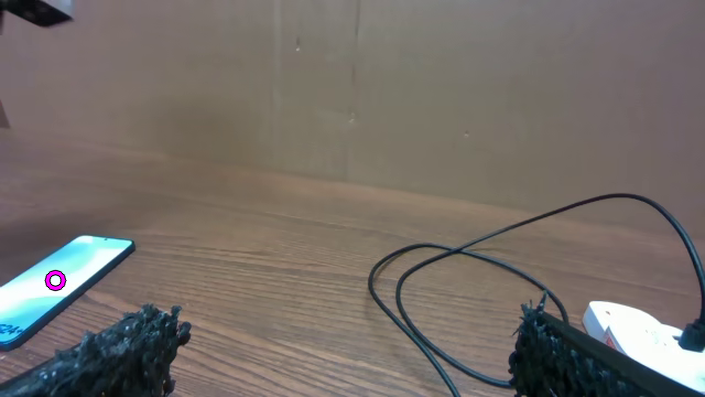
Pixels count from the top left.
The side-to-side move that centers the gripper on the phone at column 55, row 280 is 0.301m to the left.
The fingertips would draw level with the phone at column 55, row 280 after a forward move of 0.218m.
